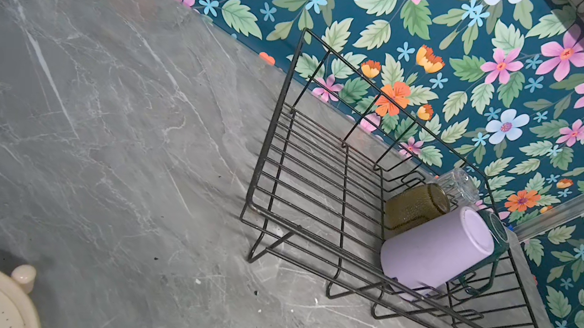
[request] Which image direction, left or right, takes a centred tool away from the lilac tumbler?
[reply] left
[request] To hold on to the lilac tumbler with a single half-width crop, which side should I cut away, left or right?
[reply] left
